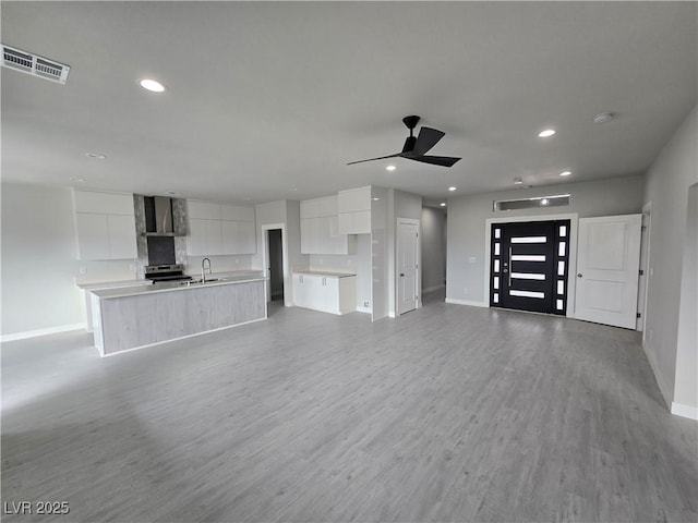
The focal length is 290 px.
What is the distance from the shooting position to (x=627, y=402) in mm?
2818

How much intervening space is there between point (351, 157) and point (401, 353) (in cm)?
273

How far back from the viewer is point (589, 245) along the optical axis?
541 cm

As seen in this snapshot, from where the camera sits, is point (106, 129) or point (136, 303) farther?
point (136, 303)

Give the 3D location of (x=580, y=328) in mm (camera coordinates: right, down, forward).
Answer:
(4055, 1174, 5117)

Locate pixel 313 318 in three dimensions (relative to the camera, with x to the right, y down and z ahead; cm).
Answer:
(-74, 119, 607)

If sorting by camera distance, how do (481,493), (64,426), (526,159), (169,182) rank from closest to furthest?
(481,493) < (64,426) < (526,159) < (169,182)

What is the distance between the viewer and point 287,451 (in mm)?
2215

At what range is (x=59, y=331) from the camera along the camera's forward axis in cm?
544

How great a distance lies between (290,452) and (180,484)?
724mm

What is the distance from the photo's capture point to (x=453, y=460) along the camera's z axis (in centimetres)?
211

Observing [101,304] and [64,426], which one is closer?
[64,426]

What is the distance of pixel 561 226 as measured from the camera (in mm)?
5777

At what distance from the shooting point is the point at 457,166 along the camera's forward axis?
4203 millimetres

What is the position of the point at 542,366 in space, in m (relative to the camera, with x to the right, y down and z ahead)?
(2.39, 1.30, 3.61)

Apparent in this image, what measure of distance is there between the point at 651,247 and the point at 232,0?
5.35m

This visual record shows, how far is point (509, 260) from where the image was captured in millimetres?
6438

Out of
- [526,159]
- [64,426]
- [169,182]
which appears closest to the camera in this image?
[64,426]

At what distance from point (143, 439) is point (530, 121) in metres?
4.28

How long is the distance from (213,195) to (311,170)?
3.40m

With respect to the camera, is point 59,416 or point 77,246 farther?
point 77,246

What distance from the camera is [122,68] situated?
1.78 m

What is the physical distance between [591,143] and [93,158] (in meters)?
5.90
